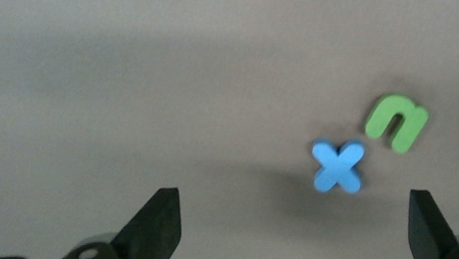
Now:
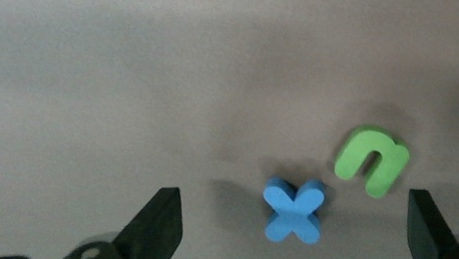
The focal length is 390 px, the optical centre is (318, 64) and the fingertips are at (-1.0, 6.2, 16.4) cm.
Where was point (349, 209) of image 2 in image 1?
[381, 162]
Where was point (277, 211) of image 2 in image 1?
[323, 165]
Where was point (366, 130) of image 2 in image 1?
[390, 96]
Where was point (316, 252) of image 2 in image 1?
[356, 201]
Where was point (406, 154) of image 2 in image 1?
[425, 115]
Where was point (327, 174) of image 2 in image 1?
[360, 134]
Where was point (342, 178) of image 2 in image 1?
[372, 136]
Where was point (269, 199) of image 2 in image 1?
[317, 155]
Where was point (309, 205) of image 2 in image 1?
[351, 159]
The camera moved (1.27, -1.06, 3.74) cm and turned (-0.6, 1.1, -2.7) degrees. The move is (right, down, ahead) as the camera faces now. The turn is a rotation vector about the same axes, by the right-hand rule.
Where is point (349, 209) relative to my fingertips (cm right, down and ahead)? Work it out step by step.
Match in image 1: (381, 162)
Lens distortion: small
With the camera's turn undone = (381, 162) rotated by (0.6, -1.1, 2.7) degrees = (369, 160)
Shift in y = 160 − 209 = -49 px
Pixels from centre = 160 − 64 = 96 px
Depth = (focal length × move down − pixels from centre × move ahead) ÷ shift = (390 × (-1.06) − 96 × 3.74) ÷ (-49) = (-413.4 − 359.04) ÷ (-49) = -772.44 ÷ (-49) = 15.8 cm
Right of the camera = (x − centre x) × depth ÷ focal length = (349 − 318) × 15.8 ÷ 390 = 1.3 cm
Down from the camera = (y − centre y) × depth ÷ focal length = (209 − 64) × 15.8 ÷ 390 = 5.9 cm
Offset = (right, down, depth) − fingertips = (1.3, 5.9, 15.8) − (-1.0, 6.2, 16.4) = (2.3, -0.3, -0.6) cm
Between the fingers? maybe
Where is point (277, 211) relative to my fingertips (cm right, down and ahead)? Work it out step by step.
Match in image 1: (323, 165)
Lens distortion: small
With the camera's turn undone = (323, 165) rotated by (0.6, -1.1, 2.7) degrees = (311, 161)
Shift in y = 161 − 211 = -50 px
Pixels from centre = 161 − 64 = 97 px
Depth = (focal length × move down − pixels from centre × move ahead) ÷ shift = (390 × (-1.06) − 97 × 3.74) ÷ (-50) = (-413.4 − 362.78) ÷ (-50) = -776.18 ÷ (-50) = 15.5 cm
Right of the camera = (x − centre x) × depth ÷ focal length = (277 − 318) × 15.5 ÷ 390 = -1.6 cm
Down from the camera = (y − centre y) × depth ÷ focal length = (211 − 64) × 15.5 ÷ 390 = 5.8 cm
Offset = (right, down, depth) − fingertips = (-1.6, 5.8, 15.5) − (-1.0, 6.2, 16.4) = (-0.6, -0.4, -0.9) cm
Between the fingers? yes
